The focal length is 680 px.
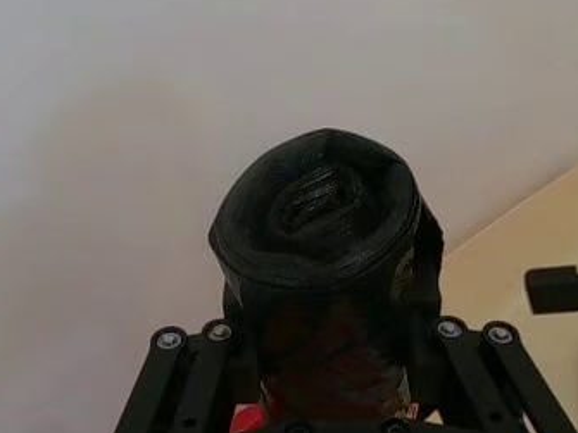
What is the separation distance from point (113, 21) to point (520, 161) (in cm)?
31.8

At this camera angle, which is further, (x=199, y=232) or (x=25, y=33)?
(x=199, y=232)

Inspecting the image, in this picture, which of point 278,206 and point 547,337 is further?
point 547,337

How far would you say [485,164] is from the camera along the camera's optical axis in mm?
429

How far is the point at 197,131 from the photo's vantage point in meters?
0.269

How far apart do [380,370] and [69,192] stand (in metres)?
0.138

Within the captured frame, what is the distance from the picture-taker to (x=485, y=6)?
0.359m

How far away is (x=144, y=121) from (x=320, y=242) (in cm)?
12.8

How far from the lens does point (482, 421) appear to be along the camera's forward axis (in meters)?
0.133

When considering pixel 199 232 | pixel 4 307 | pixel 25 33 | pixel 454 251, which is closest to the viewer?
pixel 25 33

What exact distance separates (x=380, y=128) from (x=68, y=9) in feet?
0.573

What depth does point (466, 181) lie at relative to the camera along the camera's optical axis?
423 mm

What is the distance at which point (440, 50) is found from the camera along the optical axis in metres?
0.351

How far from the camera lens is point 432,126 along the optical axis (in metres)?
0.374

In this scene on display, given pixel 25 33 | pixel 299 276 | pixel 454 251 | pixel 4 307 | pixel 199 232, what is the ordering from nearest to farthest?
1. pixel 299 276
2. pixel 25 33
3. pixel 4 307
4. pixel 199 232
5. pixel 454 251

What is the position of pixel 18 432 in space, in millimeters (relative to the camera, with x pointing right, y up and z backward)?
(-107, -85, -271)

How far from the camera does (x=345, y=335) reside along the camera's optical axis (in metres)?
0.149

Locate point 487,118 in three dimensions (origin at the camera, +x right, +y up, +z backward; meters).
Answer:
(0.121, 0.060, -0.408)

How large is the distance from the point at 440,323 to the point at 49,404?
0.183 metres

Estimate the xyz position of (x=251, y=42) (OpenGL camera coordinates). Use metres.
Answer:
(-0.015, 0.069, -0.268)

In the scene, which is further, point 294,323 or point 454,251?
point 454,251

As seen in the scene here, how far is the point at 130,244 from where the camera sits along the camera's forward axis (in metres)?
0.270

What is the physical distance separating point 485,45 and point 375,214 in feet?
0.861
